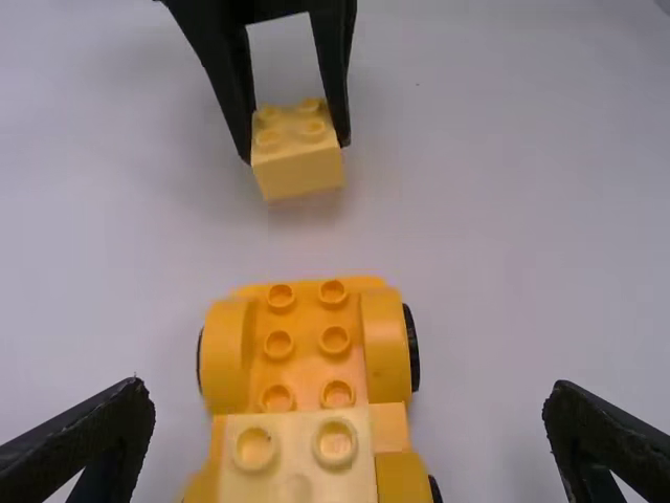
how much further is the spot at <258, 171> than the light yellow block at <298, 461> from the cam
A: 6 cm
B: 12 cm
A
whats closer to the camera the spot at <454, 353> or the spot at <533, 105>
A: the spot at <533, 105>
B: the spot at <454, 353>
B
If I'm looking through this camera, how far away is the spot at <244, 428>?
A: 6 cm
B: 2 cm
C: 9 cm
D: 4 cm
C
How far apart are the spot at <164, 367> and the light yellow block at <298, 461> in real space, point to point?
A: 12 cm
B: 18 cm
C: 8 cm
C
Estimate the distance between the camera and the spot at <352, 414>.
A: 6 cm
B: 9 cm
B
Depth comparison between the spot at <576, 237> and the spot at <164, 367>: which is farther?
A: the spot at <164, 367>
B: the spot at <576, 237>
B
